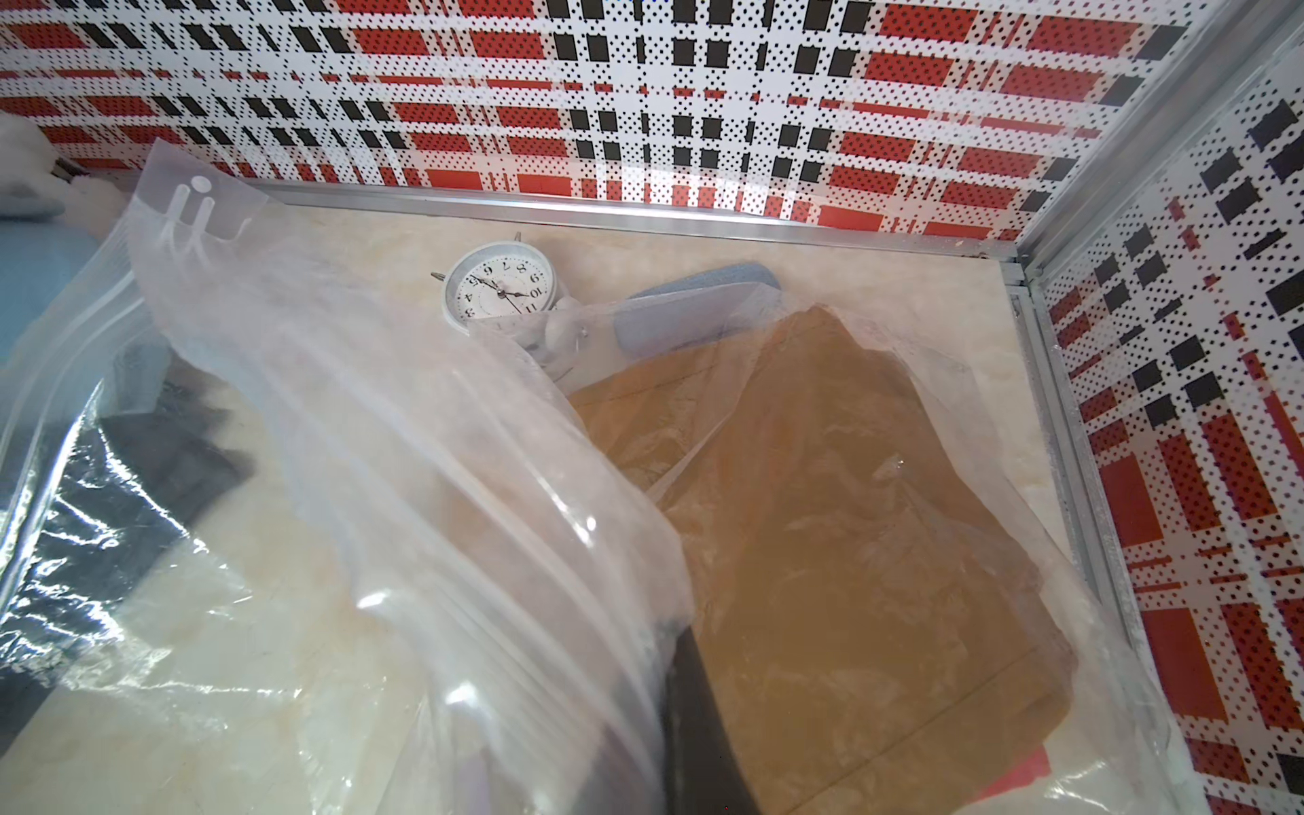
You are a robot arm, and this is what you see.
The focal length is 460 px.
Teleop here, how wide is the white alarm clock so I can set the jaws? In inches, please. 4.0
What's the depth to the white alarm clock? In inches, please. 16.8
